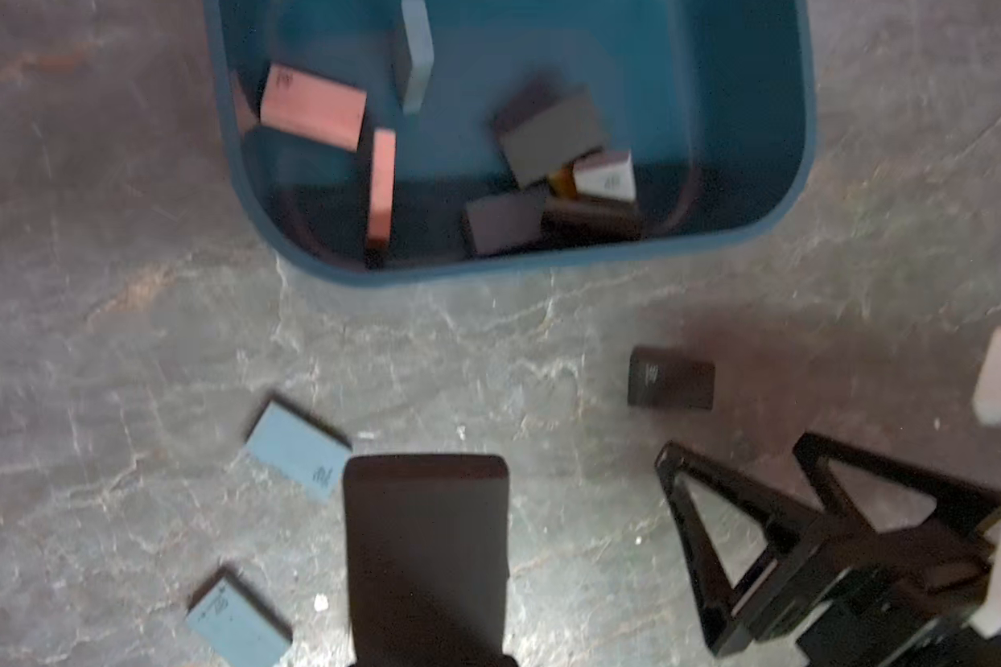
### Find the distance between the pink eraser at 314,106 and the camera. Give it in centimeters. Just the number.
24.4

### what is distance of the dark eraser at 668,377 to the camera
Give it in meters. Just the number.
0.285

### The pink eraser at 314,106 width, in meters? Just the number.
0.027

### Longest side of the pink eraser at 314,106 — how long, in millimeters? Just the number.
44

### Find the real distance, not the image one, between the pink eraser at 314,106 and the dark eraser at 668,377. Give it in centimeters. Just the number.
21.5

